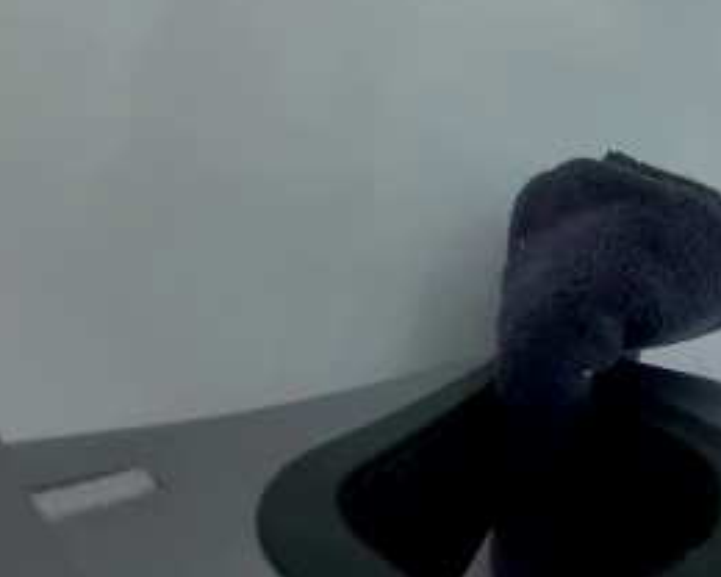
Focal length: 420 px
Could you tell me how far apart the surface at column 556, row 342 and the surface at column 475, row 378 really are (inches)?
0.9 inches
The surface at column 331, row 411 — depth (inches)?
3.5 inches
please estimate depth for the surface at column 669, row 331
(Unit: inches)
2.9 inches
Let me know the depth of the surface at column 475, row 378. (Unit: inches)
3.7 inches
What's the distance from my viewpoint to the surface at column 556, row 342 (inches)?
3.1 inches
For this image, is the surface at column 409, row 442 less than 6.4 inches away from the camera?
yes
